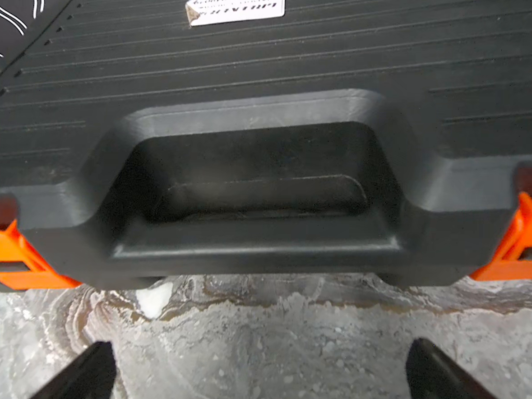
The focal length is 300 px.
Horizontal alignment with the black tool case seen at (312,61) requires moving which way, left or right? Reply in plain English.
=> To reach the black tool case seen at (312,61), the hand has to go right.
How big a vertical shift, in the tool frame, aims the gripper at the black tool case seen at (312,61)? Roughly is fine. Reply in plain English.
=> For the arm to point straight at the black tool case seen at (312,61), its up/down shift in the gripper's own frame is 7 cm up.
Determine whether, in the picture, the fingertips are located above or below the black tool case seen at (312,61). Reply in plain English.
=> The fingertips appear below the black tool case seen at (312,61) in the picture.
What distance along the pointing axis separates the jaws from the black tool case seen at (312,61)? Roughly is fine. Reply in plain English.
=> Along the tool axis, the black tool case seen at (312,61) sits beyond the tool tip by 9 cm.
